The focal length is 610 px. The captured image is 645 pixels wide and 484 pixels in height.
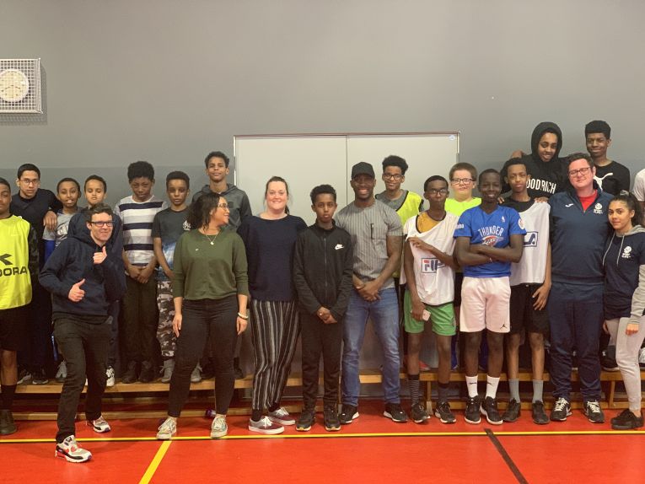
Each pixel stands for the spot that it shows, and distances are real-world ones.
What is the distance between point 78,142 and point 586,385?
16.3ft

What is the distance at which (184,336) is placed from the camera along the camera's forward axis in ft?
14.2

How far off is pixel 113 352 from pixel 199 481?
1.72 m

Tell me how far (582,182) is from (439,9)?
7.22 ft

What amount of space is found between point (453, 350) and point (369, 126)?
87.1 inches

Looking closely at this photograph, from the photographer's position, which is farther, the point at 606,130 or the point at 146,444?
the point at 606,130

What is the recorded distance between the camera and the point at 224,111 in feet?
18.9

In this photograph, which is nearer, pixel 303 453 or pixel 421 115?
pixel 303 453

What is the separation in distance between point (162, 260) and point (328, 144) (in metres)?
1.96

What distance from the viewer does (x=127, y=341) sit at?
5027 millimetres

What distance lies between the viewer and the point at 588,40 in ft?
18.8

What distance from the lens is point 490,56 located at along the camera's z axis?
225 inches

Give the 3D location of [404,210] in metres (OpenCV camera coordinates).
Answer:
(0.70, -0.27, 5.15)

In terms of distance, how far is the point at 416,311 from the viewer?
4750mm

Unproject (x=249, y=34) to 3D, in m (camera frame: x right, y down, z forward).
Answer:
(-0.69, -1.96, 5.72)

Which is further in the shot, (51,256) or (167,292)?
(167,292)

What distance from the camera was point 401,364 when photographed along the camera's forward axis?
5266 mm

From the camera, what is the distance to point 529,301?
15.7ft

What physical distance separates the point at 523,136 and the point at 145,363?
4.01 m

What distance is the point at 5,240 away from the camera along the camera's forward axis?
454 centimetres

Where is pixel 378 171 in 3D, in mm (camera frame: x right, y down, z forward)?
(539, -671, 5773)
